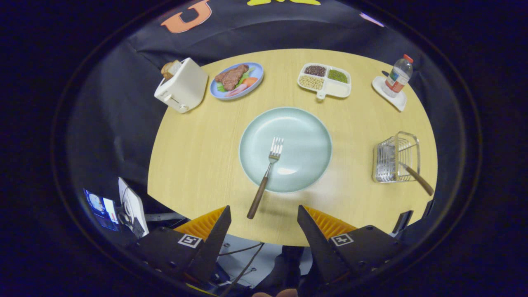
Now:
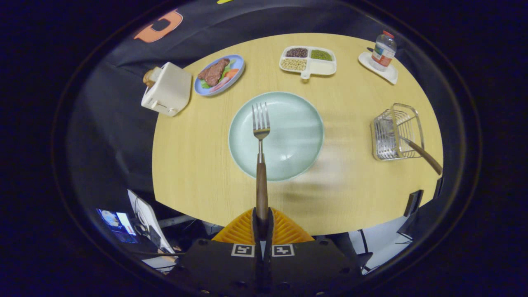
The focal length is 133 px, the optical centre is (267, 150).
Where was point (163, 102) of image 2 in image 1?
[177, 98]
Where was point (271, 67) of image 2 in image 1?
[289, 81]
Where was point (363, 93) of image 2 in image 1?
[371, 117]
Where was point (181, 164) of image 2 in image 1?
[183, 163]
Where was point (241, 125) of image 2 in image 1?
[254, 135]
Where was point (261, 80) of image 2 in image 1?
[278, 93]
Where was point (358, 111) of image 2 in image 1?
[364, 135]
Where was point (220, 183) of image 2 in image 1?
[221, 188]
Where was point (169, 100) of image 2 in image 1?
[183, 96]
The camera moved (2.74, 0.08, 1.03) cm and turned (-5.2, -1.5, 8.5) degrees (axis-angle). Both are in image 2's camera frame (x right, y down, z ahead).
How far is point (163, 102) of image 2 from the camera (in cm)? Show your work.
Same point in image 1: (177, 98)
Lens distortion: too large to triangulate
Estimated depth: about 30.4 cm
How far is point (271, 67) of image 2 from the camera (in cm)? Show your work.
Same point in image 1: (289, 81)
Lens distortion: too large to triangulate
Estimated depth: about 33.3 cm
